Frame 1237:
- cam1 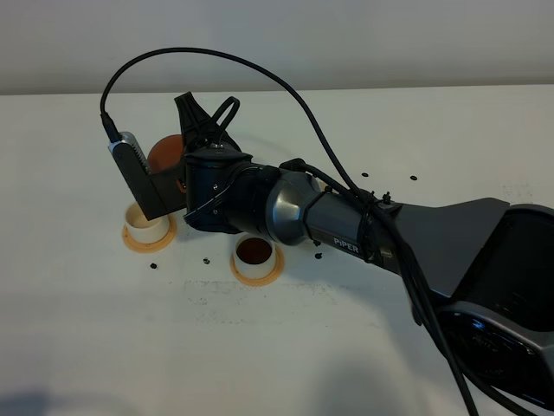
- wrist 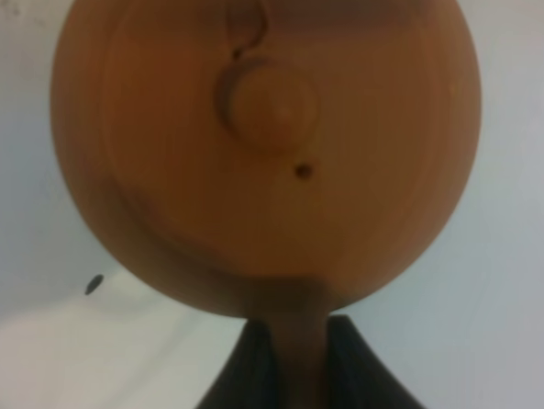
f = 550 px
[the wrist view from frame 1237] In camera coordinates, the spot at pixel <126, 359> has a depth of two hundred eighty-two millimetres.
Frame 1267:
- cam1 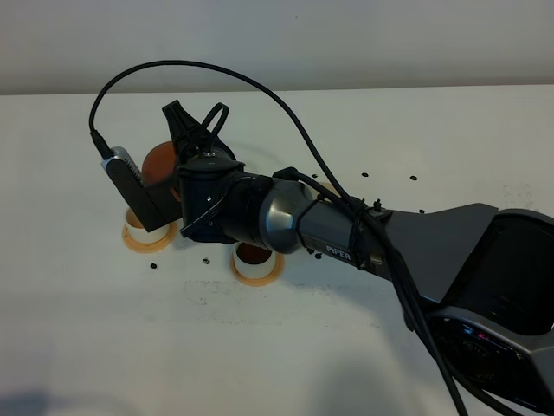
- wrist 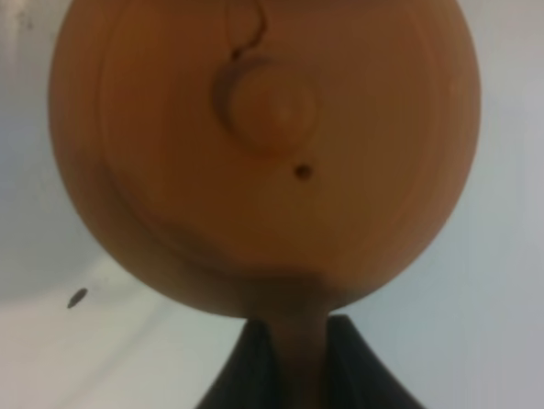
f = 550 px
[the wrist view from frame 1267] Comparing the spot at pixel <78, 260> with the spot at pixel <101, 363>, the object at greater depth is the spot at pixel <101, 363>.
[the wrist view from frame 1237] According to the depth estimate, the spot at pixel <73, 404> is two hundred sixty-two millimetres from the camera.
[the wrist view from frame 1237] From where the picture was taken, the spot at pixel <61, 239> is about two hundred seventeen millimetres away.
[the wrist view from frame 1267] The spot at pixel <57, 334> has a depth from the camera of two hundred thirty-eight millimetres.
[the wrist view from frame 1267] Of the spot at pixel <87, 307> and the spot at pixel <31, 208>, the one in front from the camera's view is the spot at pixel <31, 208>.
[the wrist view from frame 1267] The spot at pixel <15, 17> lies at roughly one hundred fifty-six millimetres from the camera.
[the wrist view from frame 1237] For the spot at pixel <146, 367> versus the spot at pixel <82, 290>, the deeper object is the spot at pixel <146, 367>.
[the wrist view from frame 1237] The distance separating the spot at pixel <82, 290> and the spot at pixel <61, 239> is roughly thirty millimetres.
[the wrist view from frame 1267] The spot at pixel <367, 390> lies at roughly eighty-six millimetres from the camera.
